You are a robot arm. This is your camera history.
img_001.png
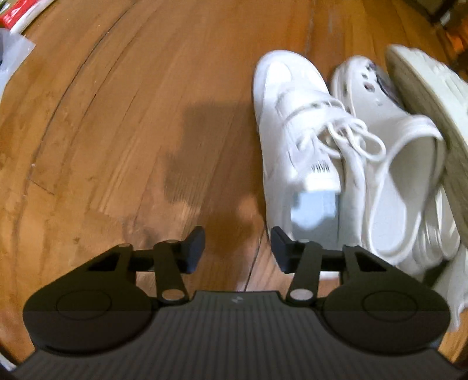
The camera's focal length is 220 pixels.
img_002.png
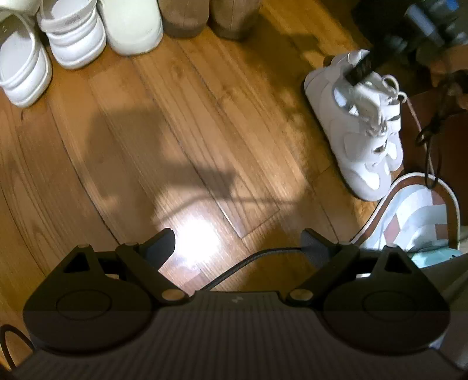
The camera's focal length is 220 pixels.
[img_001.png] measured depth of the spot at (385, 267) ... 65 millimetres
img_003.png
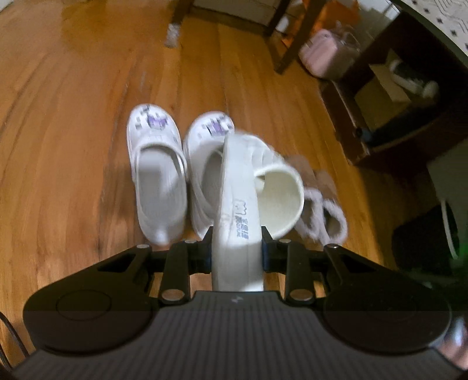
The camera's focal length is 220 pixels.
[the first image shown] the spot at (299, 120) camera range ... 158 millimetres
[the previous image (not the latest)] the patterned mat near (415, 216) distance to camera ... 403 millimetres
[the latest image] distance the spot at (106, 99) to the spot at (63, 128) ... 127 millimetres
